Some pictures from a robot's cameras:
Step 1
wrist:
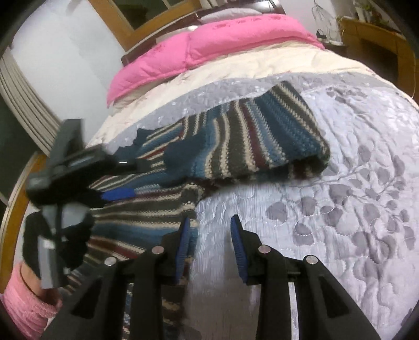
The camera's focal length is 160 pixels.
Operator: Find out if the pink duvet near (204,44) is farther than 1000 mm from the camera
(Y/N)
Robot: N
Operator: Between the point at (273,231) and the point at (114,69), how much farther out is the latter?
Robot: 1270 mm
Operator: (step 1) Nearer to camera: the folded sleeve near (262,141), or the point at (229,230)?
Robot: the point at (229,230)
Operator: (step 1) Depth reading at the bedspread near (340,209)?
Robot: 114 mm
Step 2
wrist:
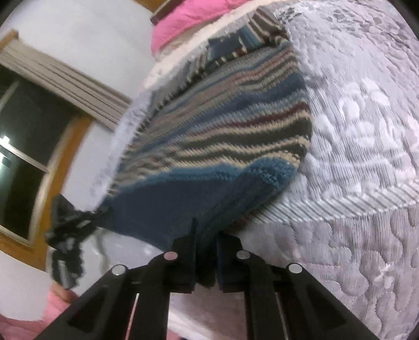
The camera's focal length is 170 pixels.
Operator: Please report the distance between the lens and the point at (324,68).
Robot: 128 mm
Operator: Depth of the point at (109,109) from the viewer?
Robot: 1285 mm
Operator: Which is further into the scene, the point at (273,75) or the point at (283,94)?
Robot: the point at (273,75)
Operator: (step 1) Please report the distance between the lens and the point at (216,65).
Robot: 568 mm
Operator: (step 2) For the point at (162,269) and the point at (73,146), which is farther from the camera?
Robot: the point at (73,146)
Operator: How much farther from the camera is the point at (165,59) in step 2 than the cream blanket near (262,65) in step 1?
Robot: 440 mm
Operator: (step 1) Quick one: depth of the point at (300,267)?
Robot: 65 mm
